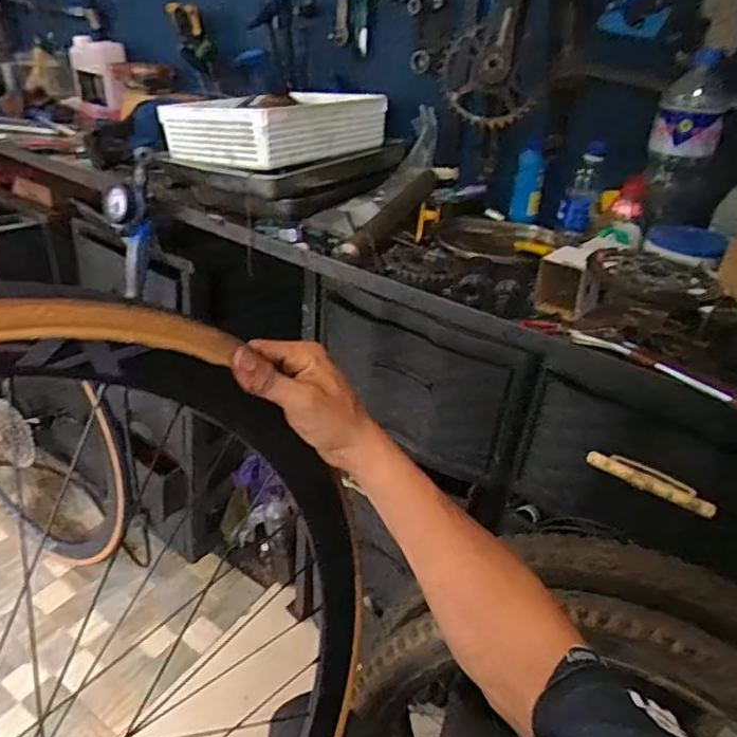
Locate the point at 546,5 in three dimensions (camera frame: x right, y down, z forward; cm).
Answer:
(22.1, -45.0, 73.6)

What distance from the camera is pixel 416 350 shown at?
32.22 inches

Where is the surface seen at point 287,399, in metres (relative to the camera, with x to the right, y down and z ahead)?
(-0.059, 0.022, 0.435)

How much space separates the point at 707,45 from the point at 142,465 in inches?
48.35

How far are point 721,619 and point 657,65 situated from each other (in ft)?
2.41

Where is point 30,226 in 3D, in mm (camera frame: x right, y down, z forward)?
(-671, -281, 1186)

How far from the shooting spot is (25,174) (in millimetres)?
1242

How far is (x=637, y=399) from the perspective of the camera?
2.268ft

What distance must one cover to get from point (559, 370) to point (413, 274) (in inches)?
8.67

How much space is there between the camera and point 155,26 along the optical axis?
1372 mm

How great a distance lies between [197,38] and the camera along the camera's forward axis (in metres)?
1.24

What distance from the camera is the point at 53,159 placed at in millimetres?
1143

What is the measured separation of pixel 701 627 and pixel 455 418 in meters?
0.37

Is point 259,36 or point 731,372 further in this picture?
point 259,36

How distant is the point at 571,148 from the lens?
947 mm

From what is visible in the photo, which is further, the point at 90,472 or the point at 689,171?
the point at 90,472

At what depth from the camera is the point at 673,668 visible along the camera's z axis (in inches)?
24.41

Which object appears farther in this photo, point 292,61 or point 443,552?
point 292,61

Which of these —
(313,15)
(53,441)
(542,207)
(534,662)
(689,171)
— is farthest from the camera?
(53,441)

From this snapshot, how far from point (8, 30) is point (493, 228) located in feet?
4.69

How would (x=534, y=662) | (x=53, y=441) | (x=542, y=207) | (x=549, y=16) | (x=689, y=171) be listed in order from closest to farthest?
(x=534, y=662) < (x=549, y=16) < (x=689, y=171) < (x=542, y=207) < (x=53, y=441)

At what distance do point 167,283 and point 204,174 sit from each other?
219mm

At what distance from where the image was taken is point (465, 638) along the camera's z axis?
44.0cm
